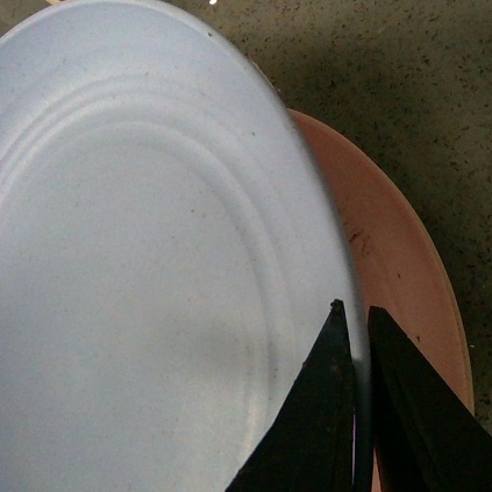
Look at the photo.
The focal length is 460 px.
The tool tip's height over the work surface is 3 inches.
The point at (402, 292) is 1 inch above the work surface.
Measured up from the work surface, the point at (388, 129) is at 0 inches.
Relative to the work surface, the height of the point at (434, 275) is 1 inch.
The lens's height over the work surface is 6 inches.
